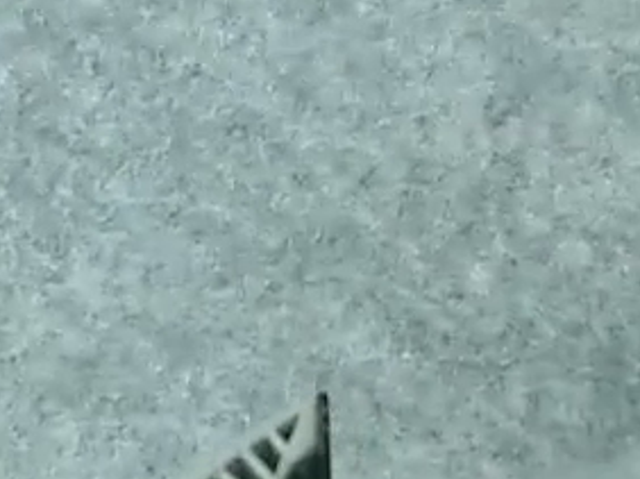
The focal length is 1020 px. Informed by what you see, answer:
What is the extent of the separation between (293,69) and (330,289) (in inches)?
2.06

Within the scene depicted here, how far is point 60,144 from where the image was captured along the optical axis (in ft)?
0.80

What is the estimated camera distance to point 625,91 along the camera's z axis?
22.0cm

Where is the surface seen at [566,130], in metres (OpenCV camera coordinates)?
(0.054, -0.024, 0.220)

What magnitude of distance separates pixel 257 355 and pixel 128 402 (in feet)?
0.10

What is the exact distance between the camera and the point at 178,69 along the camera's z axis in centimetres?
24.2

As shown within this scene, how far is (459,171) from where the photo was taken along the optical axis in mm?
223

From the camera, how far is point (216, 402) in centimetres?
21.9

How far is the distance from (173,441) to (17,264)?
5.5cm

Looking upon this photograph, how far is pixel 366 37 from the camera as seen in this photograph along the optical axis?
0.771 feet

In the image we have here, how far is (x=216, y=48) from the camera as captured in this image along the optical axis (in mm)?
241

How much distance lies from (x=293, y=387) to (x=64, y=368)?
51 mm

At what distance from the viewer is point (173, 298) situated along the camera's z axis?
22.8 cm

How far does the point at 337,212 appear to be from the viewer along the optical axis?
0.741 ft

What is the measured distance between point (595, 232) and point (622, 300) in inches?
0.62

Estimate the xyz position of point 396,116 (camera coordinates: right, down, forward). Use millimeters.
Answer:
(17, -27, 229)

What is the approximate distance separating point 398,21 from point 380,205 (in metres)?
0.04

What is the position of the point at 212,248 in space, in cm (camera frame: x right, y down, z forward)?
(-2.4, 0.2, 22.9)
